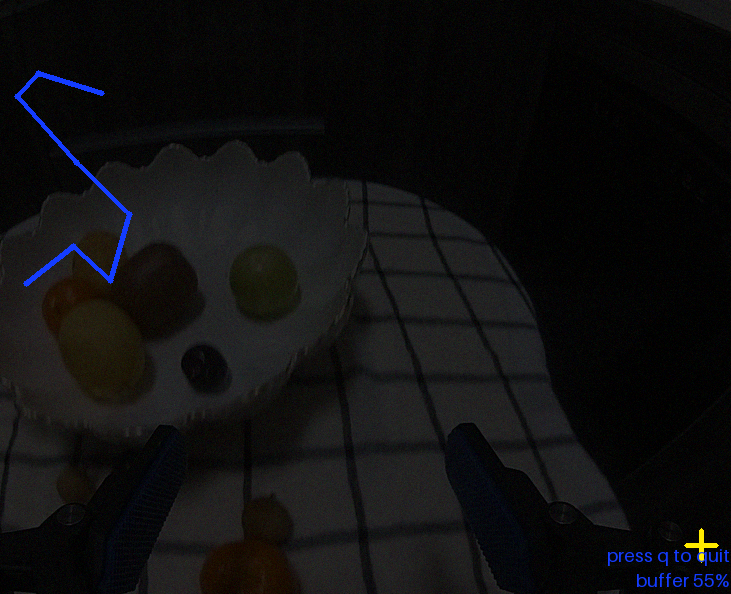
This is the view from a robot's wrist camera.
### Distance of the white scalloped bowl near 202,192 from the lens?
356 mm

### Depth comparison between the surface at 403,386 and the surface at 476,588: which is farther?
the surface at 403,386

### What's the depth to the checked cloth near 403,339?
299 mm

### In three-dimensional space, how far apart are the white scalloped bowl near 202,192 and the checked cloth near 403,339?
228 mm

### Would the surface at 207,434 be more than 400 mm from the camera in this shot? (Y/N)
N

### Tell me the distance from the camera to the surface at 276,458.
224 mm

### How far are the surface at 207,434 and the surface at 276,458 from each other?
46 mm

